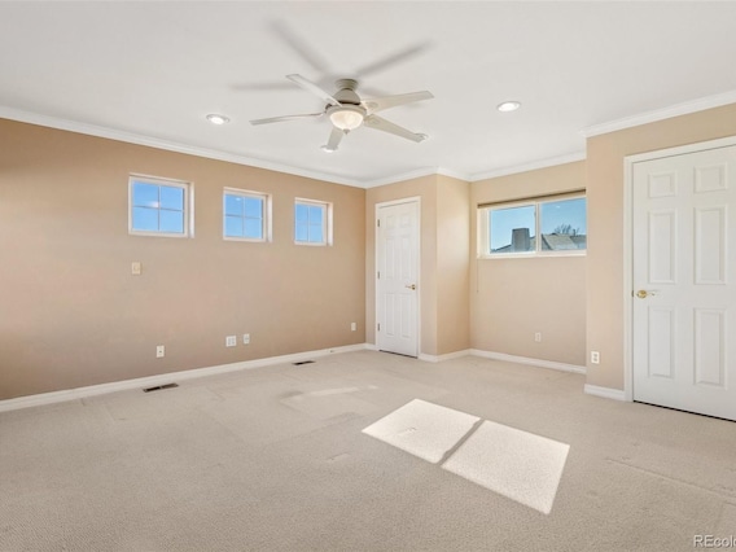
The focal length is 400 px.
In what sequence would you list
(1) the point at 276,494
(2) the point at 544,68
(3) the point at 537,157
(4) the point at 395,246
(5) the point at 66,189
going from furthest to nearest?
(4) the point at 395,246 > (3) the point at 537,157 > (5) the point at 66,189 > (2) the point at 544,68 > (1) the point at 276,494

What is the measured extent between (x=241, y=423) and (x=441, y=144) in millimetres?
3428

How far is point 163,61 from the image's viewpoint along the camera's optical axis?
8.84ft

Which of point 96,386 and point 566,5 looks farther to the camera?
point 96,386

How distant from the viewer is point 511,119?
12.3 feet

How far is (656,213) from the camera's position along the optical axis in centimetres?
356

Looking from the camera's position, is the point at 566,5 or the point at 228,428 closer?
the point at 566,5

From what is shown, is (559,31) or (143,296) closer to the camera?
(559,31)

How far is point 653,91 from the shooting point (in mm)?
3152

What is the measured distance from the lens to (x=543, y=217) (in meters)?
5.26

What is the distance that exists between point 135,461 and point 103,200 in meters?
2.66

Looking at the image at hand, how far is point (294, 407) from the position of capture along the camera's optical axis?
11.6ft

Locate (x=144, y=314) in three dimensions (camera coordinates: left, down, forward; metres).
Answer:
(2.35, 0.40, 4.20)

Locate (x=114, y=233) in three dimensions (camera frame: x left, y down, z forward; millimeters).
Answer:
(2549, -425, 4013)

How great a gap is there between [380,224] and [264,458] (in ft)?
13.8

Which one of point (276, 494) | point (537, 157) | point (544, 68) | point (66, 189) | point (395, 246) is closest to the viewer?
point (276, 494)

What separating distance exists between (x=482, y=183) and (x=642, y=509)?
4.55 metres

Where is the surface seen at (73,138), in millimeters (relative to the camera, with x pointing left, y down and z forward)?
(2796, -1309, 3777)

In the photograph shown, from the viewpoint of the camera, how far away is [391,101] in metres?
2.77

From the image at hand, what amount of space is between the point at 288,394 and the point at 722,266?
3863mm

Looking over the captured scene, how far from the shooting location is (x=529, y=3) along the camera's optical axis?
2.13m

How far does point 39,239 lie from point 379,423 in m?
3.42

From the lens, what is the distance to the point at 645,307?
3619mm
